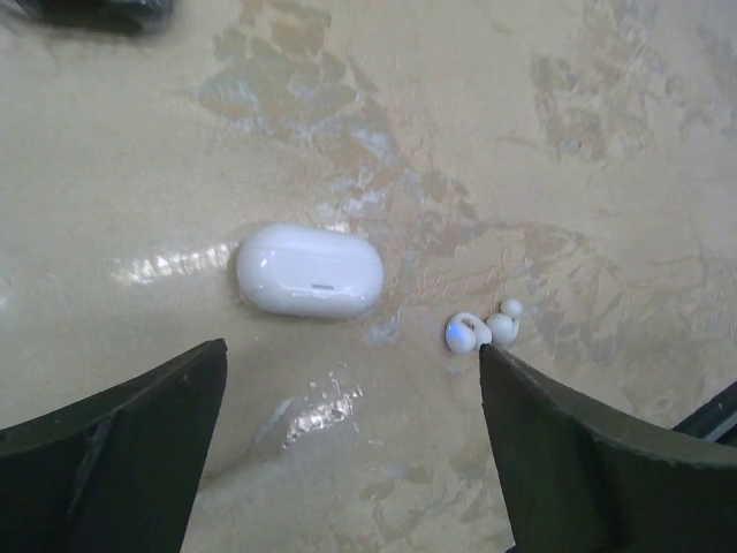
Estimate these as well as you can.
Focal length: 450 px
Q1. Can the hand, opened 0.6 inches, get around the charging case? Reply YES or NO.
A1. NO.

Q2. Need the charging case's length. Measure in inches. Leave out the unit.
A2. 2.6

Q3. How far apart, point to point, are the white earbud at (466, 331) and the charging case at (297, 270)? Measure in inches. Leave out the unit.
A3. 4.0

